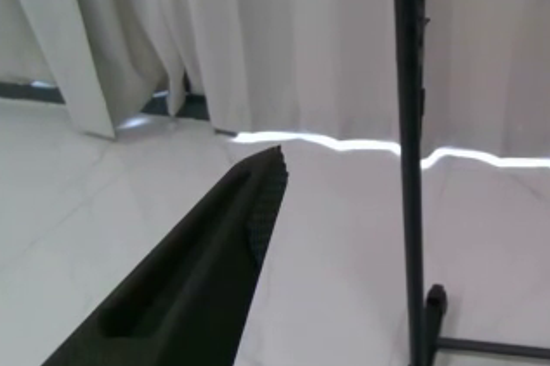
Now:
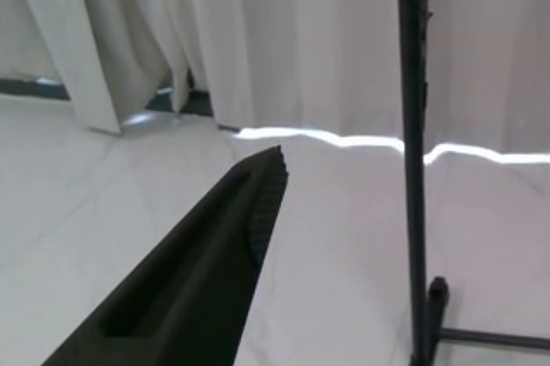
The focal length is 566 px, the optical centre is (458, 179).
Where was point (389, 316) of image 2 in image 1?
[386, 325]
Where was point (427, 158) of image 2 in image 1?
[425, 163]
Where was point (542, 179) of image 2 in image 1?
[541, 184]
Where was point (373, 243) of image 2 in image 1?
[371, 250]
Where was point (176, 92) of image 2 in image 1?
[172, 96]
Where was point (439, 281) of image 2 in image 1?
[437, 289]
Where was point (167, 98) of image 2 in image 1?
[163, 101]
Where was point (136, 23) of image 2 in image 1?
[131, 26]
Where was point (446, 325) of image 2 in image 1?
[444, 334]
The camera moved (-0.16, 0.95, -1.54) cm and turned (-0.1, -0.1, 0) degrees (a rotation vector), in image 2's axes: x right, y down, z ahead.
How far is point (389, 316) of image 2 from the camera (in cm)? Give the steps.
Same point in image 1: (386, 325)
Lens distortion: small
Without the rotation = (386, 325) rotated by (0.1, 0.1, 0) degrees = (387, 324)
Parallax in y = 324 - 316 = 8 px, too small to triangulate
Depth ≈ 103.2 cm
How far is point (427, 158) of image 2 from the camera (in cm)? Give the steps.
Same point in image 1: (425, 163)
Lens distortion: small
Without the rotation = (425, 163) rotated by (0.1, 0.1, 0) degrees = (426, 162)
Parallax in y = 162 - 158 = 4 px, too small to triangulate
Depth ≈ 146.6 cm
